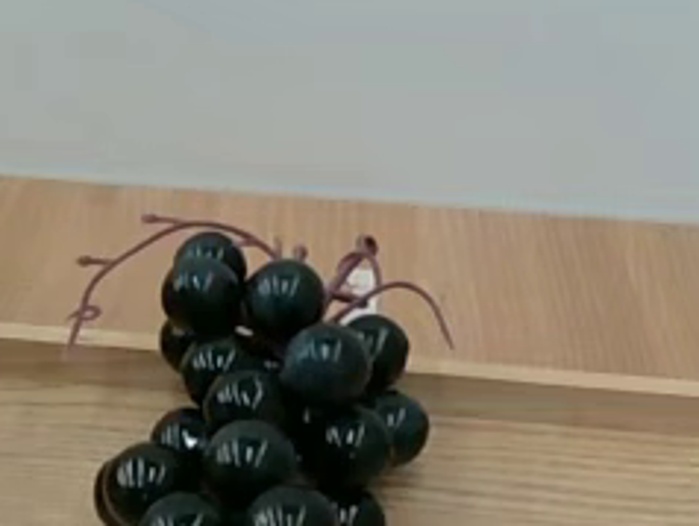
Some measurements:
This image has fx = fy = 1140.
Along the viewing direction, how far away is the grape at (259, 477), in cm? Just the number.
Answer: 25.1
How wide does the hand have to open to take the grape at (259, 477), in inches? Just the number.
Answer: 0.8
